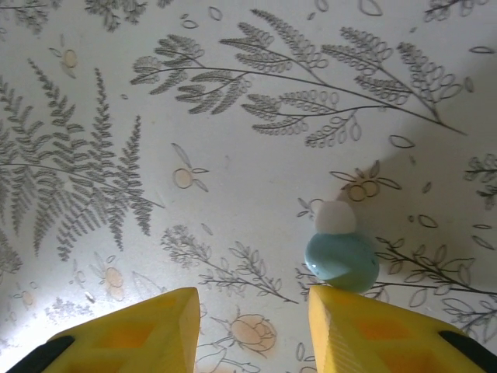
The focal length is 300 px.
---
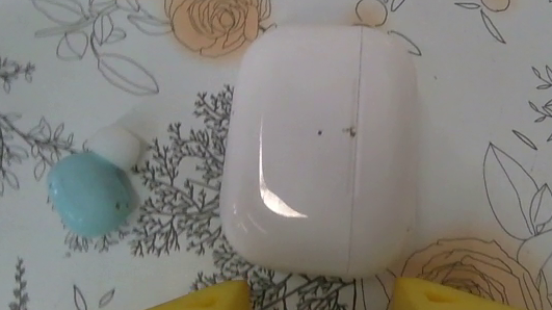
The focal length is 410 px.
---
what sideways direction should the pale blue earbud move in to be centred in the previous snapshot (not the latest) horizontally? Left
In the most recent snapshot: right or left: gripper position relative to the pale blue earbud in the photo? Right
